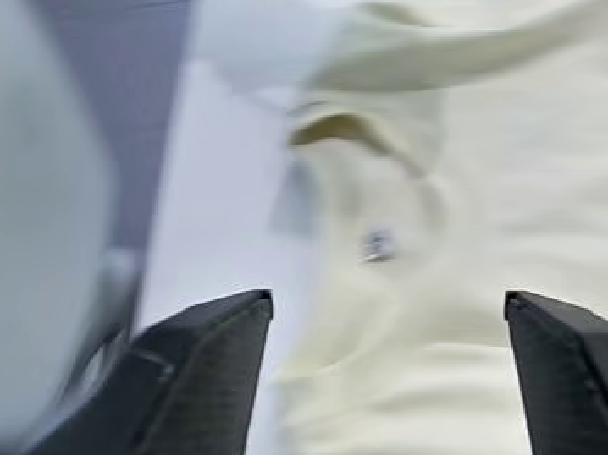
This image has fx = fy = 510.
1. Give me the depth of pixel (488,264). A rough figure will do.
214 mm
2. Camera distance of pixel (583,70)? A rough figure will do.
262 mm
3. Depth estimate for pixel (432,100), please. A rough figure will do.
272 mm
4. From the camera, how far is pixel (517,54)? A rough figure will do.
275 mm
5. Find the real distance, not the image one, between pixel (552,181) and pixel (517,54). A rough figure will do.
86 mm
